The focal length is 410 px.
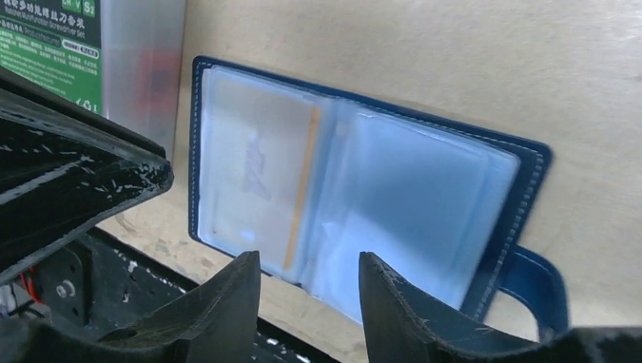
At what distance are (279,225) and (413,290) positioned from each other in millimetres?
115

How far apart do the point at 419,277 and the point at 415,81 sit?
7.9 centimetres

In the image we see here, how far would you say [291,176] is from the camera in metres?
0.197

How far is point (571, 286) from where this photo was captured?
0.157 meters

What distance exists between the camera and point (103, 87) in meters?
0.176

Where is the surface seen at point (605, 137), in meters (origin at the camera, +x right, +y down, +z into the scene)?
(0.095, -0.015, 0.139)

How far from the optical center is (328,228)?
19.0 centimetres

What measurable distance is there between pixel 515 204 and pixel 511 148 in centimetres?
2.1

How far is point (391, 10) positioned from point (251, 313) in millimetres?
119

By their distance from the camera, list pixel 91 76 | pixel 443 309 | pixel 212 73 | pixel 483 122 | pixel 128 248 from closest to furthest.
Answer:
pixel 443 309 < pixel 483 122 < pixel 91 76 < pixel 212 73 < pixel 128 248

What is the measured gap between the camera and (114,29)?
0.166 m

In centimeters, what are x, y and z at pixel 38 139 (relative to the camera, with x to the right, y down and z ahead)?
(-8.1, -1.2, 11.6)

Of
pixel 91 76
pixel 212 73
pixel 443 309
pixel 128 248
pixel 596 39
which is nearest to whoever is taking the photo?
pixel 443 309

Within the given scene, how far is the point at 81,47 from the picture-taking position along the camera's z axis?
174mm

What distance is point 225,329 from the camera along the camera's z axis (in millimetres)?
84

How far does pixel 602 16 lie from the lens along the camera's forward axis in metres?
0.131

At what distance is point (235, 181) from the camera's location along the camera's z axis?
8.42 inches

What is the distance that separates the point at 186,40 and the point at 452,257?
158mm

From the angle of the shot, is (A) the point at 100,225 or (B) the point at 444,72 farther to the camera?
(A) the point at 100,225

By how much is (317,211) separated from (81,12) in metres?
0.130

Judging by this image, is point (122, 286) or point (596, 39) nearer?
point (596, 39)

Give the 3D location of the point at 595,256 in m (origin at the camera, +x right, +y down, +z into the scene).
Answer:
(0.100, 0.027, 0.151)

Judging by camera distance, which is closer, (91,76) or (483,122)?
(483,122)
